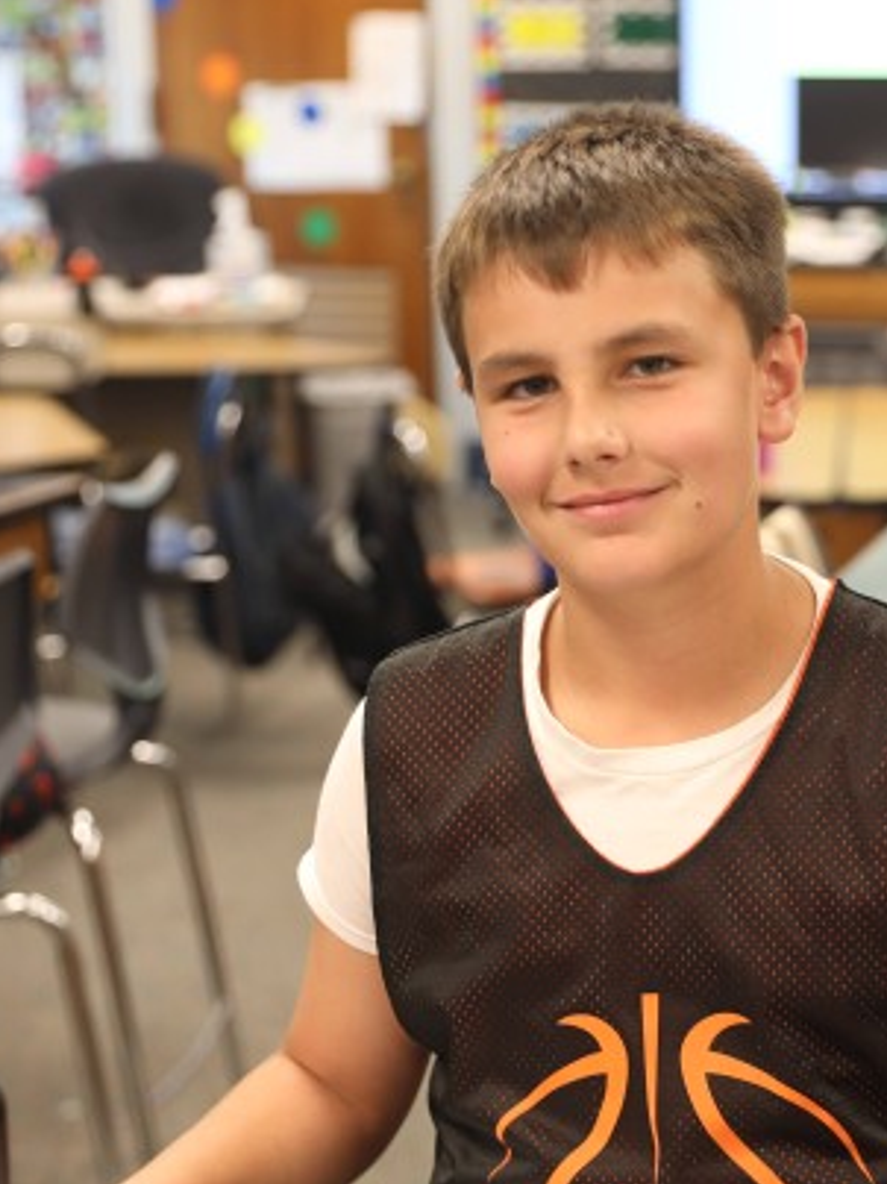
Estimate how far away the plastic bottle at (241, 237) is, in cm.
744.5
